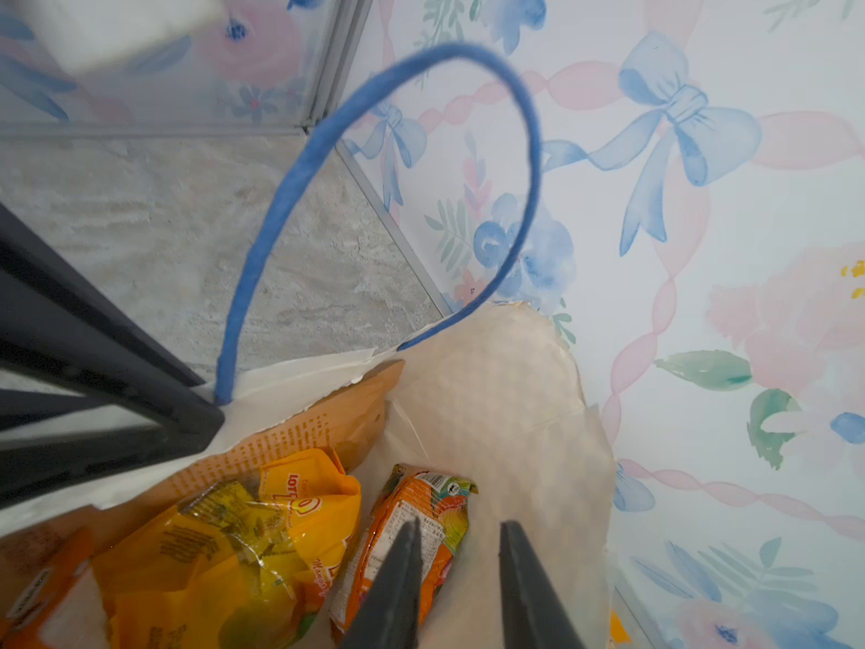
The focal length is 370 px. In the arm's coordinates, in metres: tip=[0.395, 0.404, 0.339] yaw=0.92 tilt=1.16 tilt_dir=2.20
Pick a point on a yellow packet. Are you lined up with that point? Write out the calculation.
Yellow packet: pixel (234, 549)
Spot straight below the gripper: (270, 581)
Error right in the image ≈ -0.026 m
Error up in the image ≈ 0.016 m
Image right, in the arm's axes = (cos(yaw), sin(yaw)) = (cos(0.92), sin(0.92)) = (0.606, 0.796)
Image up, in the arm's axes = (-sin(yaw), cos(yaw)) = (-0.796, 0.606)
Move = error right × image right + error up × image up = -0.026 × (0.606, 0.796) + 0.016 × (-0.796, 0.606) = (-0.028, -0.011) m
New position = tip + move = (0.395, 0.404) + (-0.028, -0.011) = (0.367, 0.393) m
Length of the move = √((-0.028)² + (-0.011)²) = 0.030 m
Lined up (within 0.02 m)? 0.030 ≥ 0.02, so no
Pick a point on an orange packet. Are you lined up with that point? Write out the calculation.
Orange packet: pixel (427, 510)
Spot straight below the gripper: (270, 581)
Error right in the image ≈ 0.097 m
Error up in the image ≈ 0.045 m
Image right, in the arm's axes = (cos(yaw), sin(yaw)) = (cos(0.92), sin(0.92)) = (0.606, 0.796)
Image up, in the arm's axes = (-sin(yaw), cos(yaw)) = (-0.796, 0.606)
Move = error right × image right + error up × image up = 0.097 × (0.606, 0.796) + 0.045 × (-0.796, 0.606) = (0.023, 0.104) m
New position = tip + move = (0.395, 0.404) + (0.023, 0.104) = (0.418, 0.508) m
Length of the move = √(0.023² + 0.104²) = 0.107 m
Lined up (within 0.02 m)? 0.107 ≥ 0.02, so no
